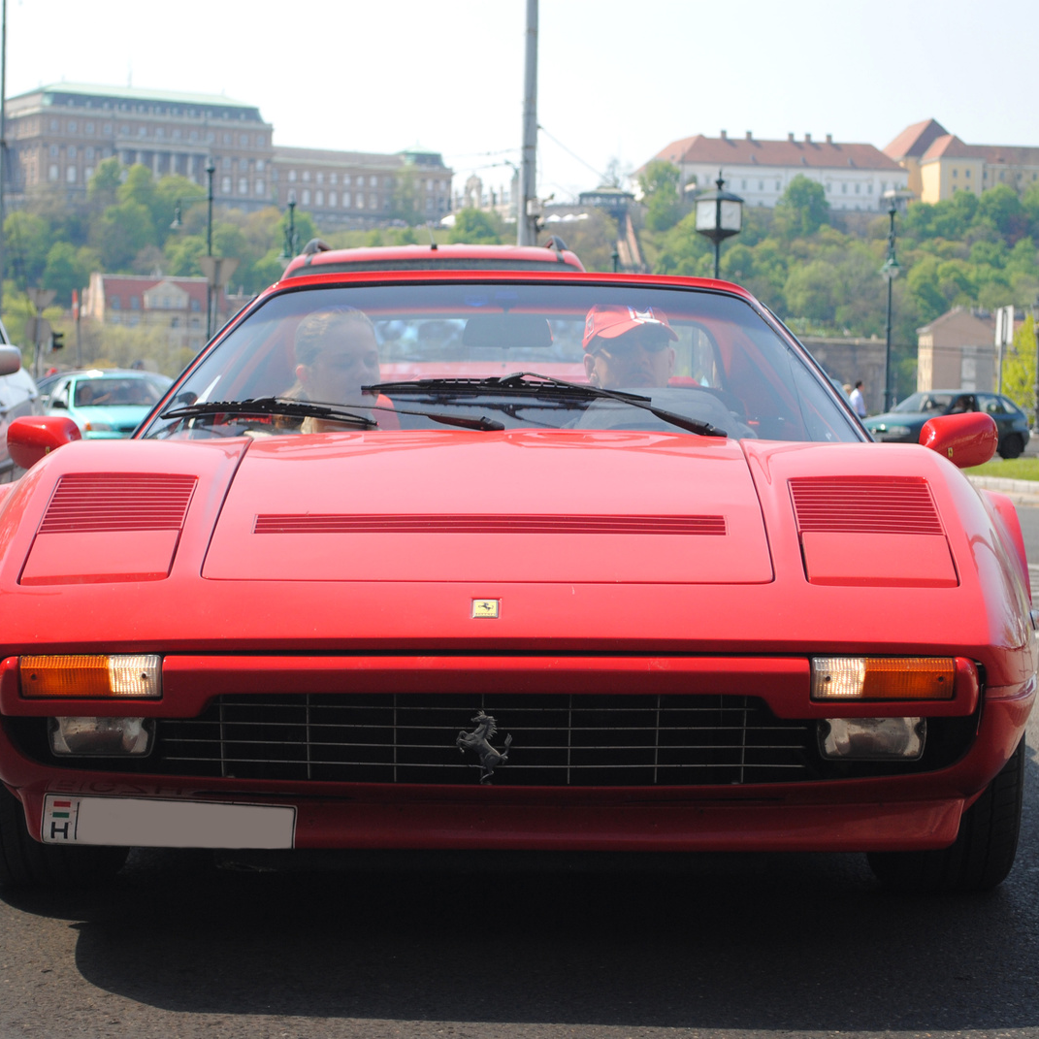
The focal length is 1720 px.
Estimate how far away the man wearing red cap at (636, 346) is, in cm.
382.6
